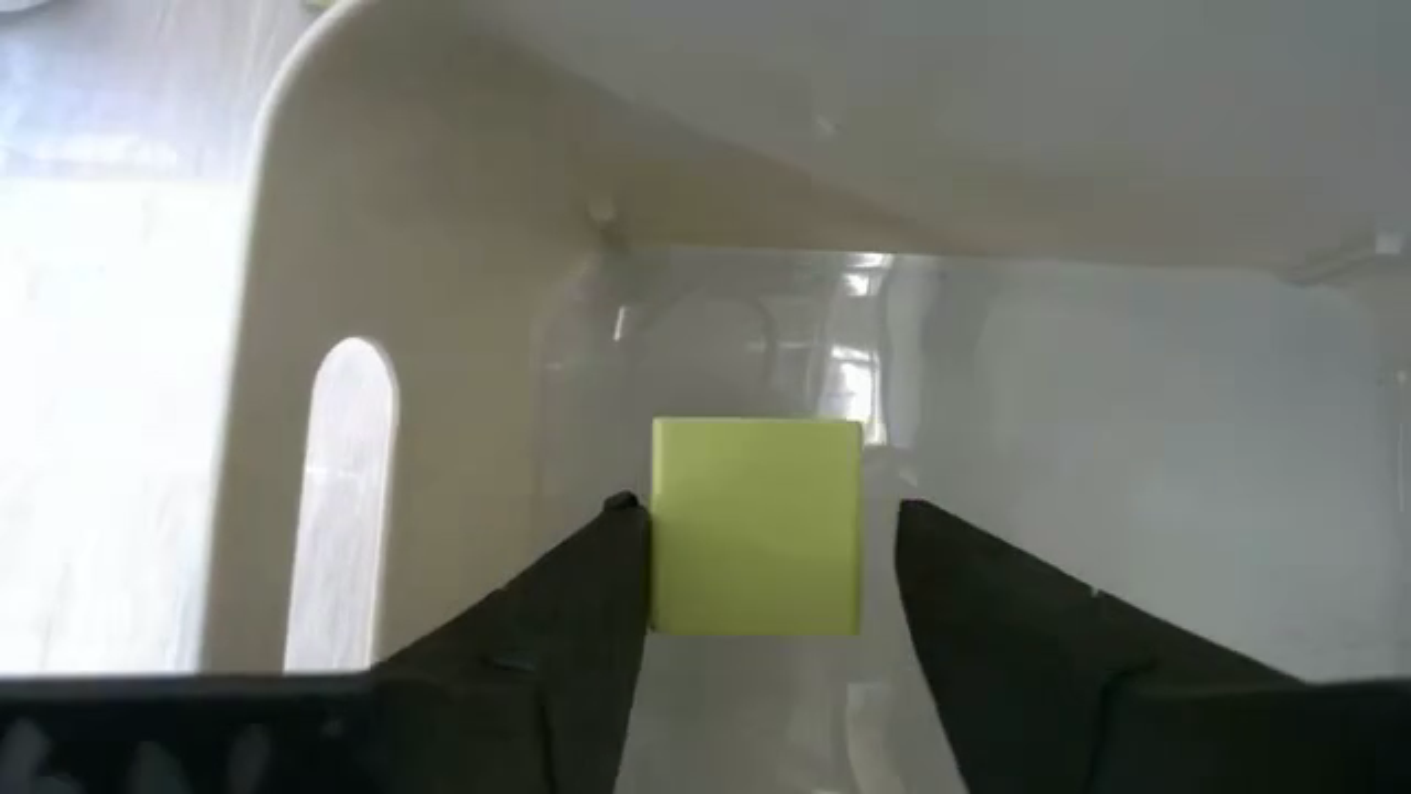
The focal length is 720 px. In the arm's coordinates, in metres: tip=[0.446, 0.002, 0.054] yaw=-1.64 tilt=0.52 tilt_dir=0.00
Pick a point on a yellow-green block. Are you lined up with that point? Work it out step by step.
Yellow-green block: at (757, 526)
Going straight down, the gripper lands at: (777, 527)
Offset right in the image ≈ -0.003 m
Offset up in the image ≈ 0.000 m
Image right, in the arm's axes = (cos(yaw), sin(yaw)) = (cos(-1.64), sin(-1.64)) = (-0.069, -0.998)
Image up, in the arm's axes = (-sin(yaw), cos(yaw)) = (0.998, -0.069)
Move = offset right × image right + offset up × image up = -0.003 × (-0.069, -0.998) + 0.000 × (0.998, -0.069) = (0.000, 0.003) m
Goal = tip + move = (0.446, 0.002) + (0.000, 0.003) = (0.446, 0.005) m
Distance to move = √(0.000² + 0.003²) = 0.003 m
Lined up (within 0.02 m)? 0.003 < 0.02, so yes
